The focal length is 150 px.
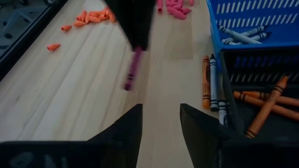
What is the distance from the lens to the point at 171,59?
0.237 m

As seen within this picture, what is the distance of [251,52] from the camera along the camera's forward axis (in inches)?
6.14

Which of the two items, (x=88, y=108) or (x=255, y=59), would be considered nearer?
(x=255, y=59)

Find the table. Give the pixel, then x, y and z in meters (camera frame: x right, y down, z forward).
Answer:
(105,75), at (-0.072, -0.017, 0.242)

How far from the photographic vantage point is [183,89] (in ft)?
0.670

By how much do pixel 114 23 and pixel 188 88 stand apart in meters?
0.225

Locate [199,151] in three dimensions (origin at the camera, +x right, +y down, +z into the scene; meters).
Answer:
(0.025, 0.033, 0.076)

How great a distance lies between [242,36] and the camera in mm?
215

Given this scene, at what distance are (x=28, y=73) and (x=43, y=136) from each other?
14.2 cm

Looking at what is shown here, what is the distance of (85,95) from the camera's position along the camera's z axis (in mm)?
223

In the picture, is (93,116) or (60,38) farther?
(60,38)

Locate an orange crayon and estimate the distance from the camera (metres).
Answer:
(205, 82), 0.195 metres

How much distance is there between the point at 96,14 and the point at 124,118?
0.331 meters

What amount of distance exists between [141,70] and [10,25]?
9.476 feet

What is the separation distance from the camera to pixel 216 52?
19.4cm

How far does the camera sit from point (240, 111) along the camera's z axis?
17.3 cm

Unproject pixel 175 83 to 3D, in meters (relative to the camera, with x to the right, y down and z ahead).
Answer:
(0.034, -0.003, 0.212)

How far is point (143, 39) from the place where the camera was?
0.144m

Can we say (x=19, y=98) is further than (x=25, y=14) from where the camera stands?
No
